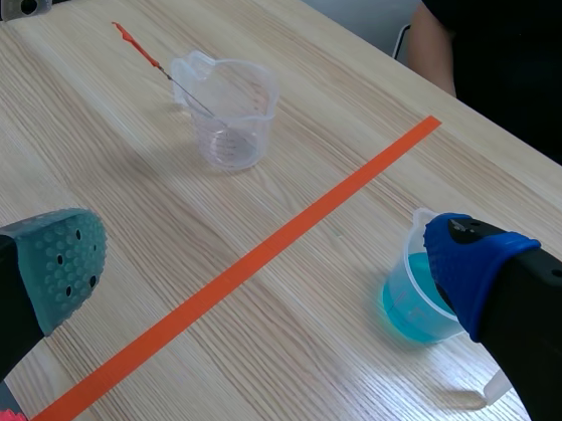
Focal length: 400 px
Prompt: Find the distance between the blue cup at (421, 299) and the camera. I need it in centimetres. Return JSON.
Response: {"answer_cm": 28.0}

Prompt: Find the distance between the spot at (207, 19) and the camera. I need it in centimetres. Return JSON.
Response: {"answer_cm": 60.4}

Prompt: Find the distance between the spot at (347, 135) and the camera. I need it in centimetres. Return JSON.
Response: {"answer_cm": 48.8}

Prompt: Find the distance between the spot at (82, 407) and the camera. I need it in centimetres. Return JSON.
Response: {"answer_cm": 29.6}

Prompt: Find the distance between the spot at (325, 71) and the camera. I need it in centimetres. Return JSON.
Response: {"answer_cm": 55.6}

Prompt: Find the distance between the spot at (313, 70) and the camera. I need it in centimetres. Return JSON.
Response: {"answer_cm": 55.5}

